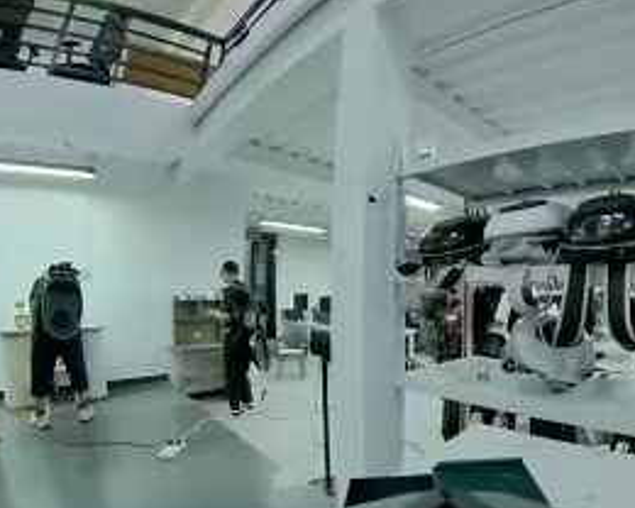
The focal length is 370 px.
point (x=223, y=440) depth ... 2.69 metres.
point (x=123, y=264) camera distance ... 4.49 metres.
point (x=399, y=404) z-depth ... 1.47 metres.
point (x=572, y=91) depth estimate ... 2.21 metres.
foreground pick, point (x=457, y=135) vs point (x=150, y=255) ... Point (x=457, y=135).
